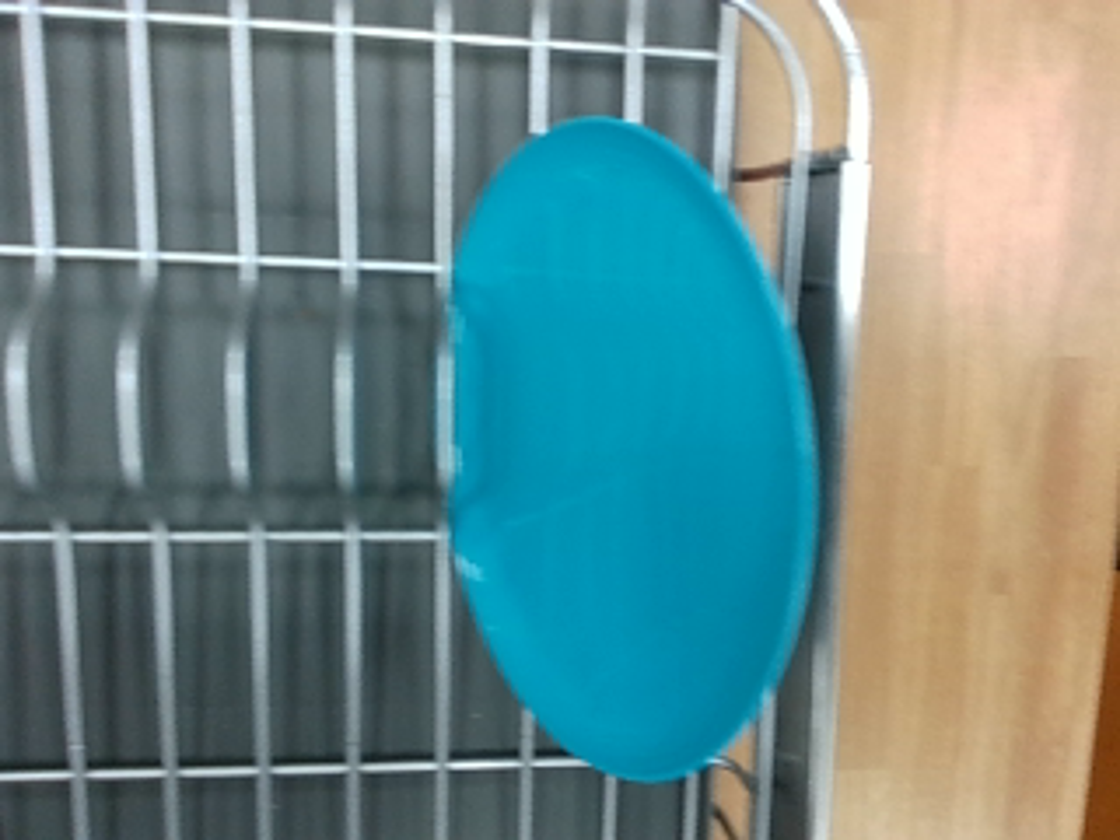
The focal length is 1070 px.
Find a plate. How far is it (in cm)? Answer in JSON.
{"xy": [635, 488], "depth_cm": 29.7}
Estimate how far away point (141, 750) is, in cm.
37.9
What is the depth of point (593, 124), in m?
0.279
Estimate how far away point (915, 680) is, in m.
0.451
